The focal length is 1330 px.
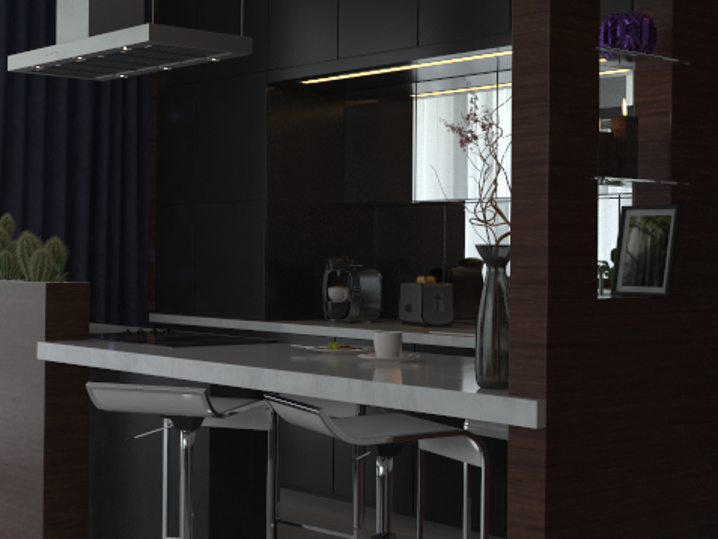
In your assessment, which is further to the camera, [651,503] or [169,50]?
[169,50]

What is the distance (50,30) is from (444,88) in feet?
6.64

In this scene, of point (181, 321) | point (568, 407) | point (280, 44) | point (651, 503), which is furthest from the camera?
point (181, 321)

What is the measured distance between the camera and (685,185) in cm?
326

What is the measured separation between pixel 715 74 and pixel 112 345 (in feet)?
7.12

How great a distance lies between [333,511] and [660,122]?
9.29ft

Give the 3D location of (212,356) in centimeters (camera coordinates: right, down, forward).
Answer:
(-44, 26, 404)

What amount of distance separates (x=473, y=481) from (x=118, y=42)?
2.13 m

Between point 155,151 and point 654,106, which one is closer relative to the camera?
point 654,106

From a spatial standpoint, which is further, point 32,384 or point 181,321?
point 181,321

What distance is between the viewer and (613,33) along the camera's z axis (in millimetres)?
3114

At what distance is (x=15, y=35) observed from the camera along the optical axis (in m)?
6.36

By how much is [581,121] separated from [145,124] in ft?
13.9

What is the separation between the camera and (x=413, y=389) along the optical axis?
3.19m

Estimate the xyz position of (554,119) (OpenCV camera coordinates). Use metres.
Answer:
(0.43, -0.33, 2.93)

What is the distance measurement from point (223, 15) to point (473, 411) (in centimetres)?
380

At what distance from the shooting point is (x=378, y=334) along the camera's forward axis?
153 inches

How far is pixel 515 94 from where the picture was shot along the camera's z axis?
2.99 meters

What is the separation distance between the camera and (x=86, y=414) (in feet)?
15.5

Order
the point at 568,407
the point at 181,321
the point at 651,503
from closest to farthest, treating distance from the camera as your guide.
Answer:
the point at 568,407 → the point at 651,503 → the point at 181,321

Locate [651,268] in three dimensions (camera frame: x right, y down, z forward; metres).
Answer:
(0.70, 0.00, 3.22)

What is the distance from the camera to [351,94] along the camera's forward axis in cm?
642

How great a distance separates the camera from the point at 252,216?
6.22 metres
